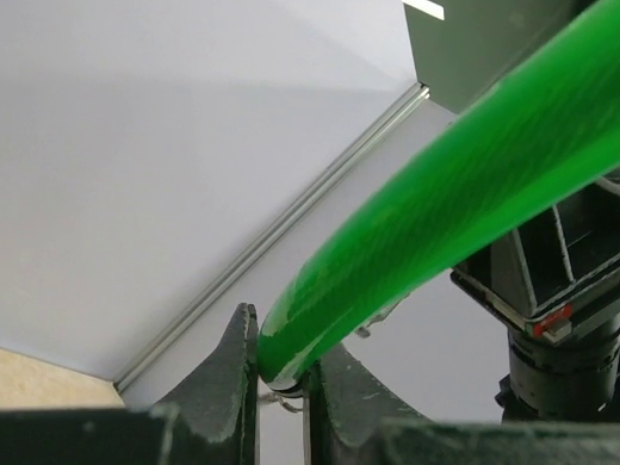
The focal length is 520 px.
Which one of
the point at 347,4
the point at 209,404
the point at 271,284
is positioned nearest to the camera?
the point at 209,404

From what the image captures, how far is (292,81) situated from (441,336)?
0.531m

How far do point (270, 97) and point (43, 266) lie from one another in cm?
46.7

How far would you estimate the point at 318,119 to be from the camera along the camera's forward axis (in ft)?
3.377

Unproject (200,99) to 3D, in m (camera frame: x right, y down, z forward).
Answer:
(-0.172, -0.208, 0.806)

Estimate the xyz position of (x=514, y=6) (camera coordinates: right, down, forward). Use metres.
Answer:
(0.918, -1.017, 2.385)

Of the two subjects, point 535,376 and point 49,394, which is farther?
point 49,394

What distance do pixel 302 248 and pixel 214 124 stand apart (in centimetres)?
35.9

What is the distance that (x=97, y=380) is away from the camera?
38.23 inches

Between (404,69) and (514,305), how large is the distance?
3.215 feet

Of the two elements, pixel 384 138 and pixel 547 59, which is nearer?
pixel 547 59

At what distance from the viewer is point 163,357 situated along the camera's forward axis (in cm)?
109.7

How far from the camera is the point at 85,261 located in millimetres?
835

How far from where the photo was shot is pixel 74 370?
0.971 m

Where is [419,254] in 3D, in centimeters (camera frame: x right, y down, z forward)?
(1.5, 0.3, 7.2)

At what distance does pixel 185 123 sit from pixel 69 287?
33.9 cm

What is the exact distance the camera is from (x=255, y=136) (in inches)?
36.92

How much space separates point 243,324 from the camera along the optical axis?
0.121 m

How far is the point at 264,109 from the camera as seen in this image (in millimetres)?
909

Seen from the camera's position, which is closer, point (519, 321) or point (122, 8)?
point (519, 321)

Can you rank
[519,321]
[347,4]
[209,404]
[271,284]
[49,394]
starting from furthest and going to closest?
[271,284]
[347,4]
[49,394]
[519,321]
[209,404]

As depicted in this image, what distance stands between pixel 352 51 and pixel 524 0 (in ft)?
5.843

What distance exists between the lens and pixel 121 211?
827 mm
